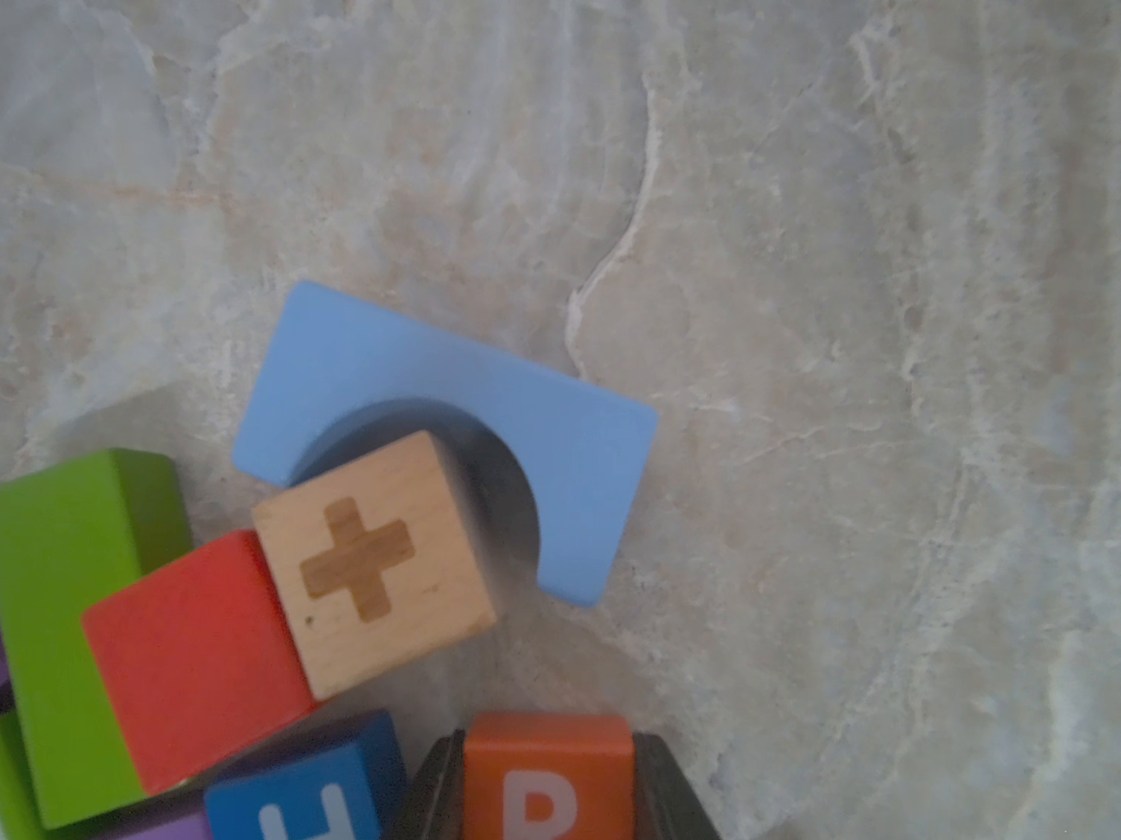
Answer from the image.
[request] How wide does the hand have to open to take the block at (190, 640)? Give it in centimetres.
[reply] Approx. 3.0 cm
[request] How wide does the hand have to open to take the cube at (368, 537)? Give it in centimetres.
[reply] Approx. 3.1 cm
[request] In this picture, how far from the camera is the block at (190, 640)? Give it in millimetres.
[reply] Approx. 78 mm
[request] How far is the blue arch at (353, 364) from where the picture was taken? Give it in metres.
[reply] Approx. 0.078 m
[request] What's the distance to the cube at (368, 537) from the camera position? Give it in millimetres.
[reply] Approx. 76 mm
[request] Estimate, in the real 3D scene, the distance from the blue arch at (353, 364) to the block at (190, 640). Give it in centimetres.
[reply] Approx. 4.7 cm
